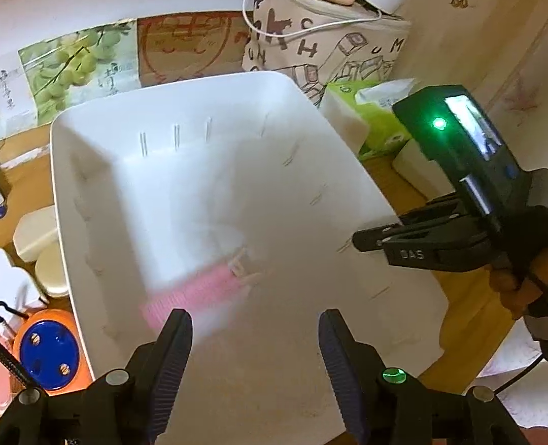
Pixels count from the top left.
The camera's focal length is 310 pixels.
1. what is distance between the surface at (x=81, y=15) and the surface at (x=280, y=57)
Around 10.0 inches.
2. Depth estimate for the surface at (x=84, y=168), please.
Depth: 10.6 inches.
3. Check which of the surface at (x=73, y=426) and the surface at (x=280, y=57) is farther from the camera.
The surface at (x=280, y=57), I'd say.
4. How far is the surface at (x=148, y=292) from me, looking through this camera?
Depth: 9.6 inches.
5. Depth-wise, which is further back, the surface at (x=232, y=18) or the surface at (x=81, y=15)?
The surface at (x=232, y=18) sits farther back.
